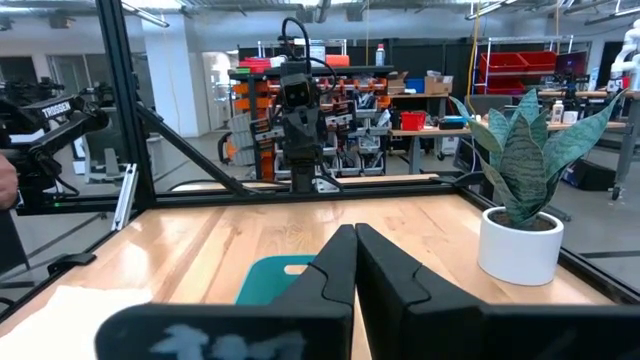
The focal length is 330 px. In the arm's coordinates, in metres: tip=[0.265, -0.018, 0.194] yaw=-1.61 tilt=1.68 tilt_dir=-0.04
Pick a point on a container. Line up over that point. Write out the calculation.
Container: at (267, 280)
Going straight down, the gripper lands: below the picture
Gap right in the picture: about -0.081 m
Gap up in the picture: about 0.239 m
Picture right, in the arm's axes = (cos(yaw), sin(yaw)) = (cos(-1.61), sin(-1.61)) = (-0.039, -0.999)
Picture up, in the arm's axes = (-sin(yaw), cos(yaw)) = (0.999, -0.039)
Move = gap right * picture right + gap up * picture up = -0.081 * (-0.039, -0.999) + 0.239 * (0.999, -0.039) = (0.242, 0.072) m
New position = tip + move = (0.265, -0.018) + (0.242, 0.072) = (0.507, 0.054) m
Length of the move = sqrt(0.242^2 + 0.072^2) = 0.252 m
Lined up before moving (within 0.02 m)? 0.252 >= 0.02, so no
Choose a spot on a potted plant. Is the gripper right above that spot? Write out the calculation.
Potted plant: at (532, 156)
Going straight down, the gripper lands: below the picture
Gap right in the picture: about 0.224 m
Gap up in the picture: about 0.257 m
Picture right, in the arm's axes = (cos(yaw), sin(yaw)) = (cos(-1.61), sin(-1.61)) = (-0.039, -0.999)
Picture up, in the arm's axes = (-sin(yaw), cos(yaw)) = (0.999, -0.039)
Move = gap right * picture right + gap up * picture up = 0.224 * (-0.039, -0.999) + 0.257 * (0.999, -0.039) = (0.248, -0.234) m
New position = tip + move = (0.265, -0.018) + (0.248, -0.234) = (0.513, -0.252) m
Length of the move = sqrt(0.248^2 + (-0.234)^2) = 0.341 m
Lined up (within 0.02 m)? 0.341 >= 0.02, so no
